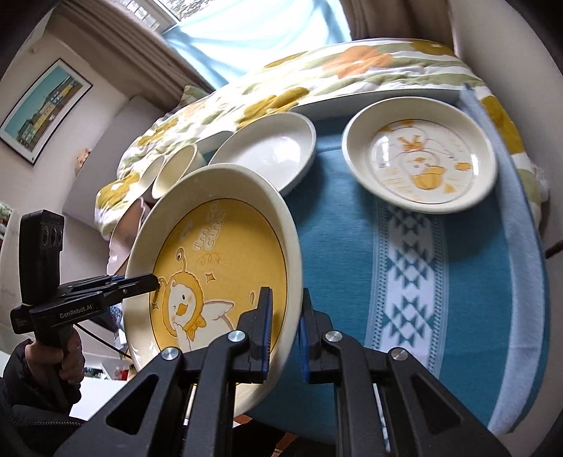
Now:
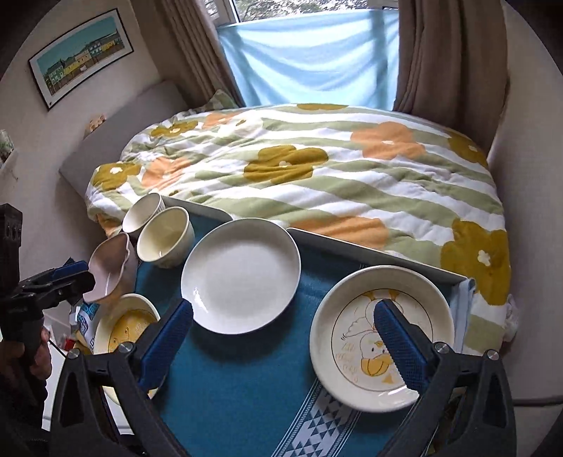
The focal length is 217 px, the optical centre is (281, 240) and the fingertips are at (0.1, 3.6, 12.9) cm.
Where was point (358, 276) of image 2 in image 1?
[367, 113]
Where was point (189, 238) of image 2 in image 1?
[202, 160]
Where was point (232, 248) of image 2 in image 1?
[246, 152]
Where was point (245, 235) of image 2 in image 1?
[254, 137]
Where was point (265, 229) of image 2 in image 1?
[270, 123]
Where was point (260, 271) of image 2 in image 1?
[279, 153]
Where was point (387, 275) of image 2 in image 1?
[392, 107]
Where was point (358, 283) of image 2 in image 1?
[369, 119]
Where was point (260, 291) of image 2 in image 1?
[284, 165]
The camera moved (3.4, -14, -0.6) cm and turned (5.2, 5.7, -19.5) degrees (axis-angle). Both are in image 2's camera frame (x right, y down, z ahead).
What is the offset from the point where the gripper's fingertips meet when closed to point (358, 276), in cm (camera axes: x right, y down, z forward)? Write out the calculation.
Match in image 1: (367, 113)
Lens distortion: too large to triangulate
Depth by eye ≈ 24.8 cm
Right of the camera ≈ 9.3 cm
Down from the camera ≈ 4.4 cm
Offset = (right, down, depth) - fingertips = (9.3, 4.4, 24.8) - (0.1, 3.6, 12.9) = (9.2, 0.8, 11.9) cm
Between the fingers? no
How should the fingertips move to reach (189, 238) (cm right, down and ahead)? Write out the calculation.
Match in image 1: (202, 160)
Lens distortion: too large to triangulate
Depth by eye ≈ 33.0 cm
Right of the camera ≈ -15.0 cm
Down from the camera ≈ -0.3 cm
Offset = (right, down, depth) - fingertips = (-15.0, -0.3, 33.0) - (0.1, 3.6, 12.9) = (-15.1, -3.9, 20.1) cm
Between the fingers? no
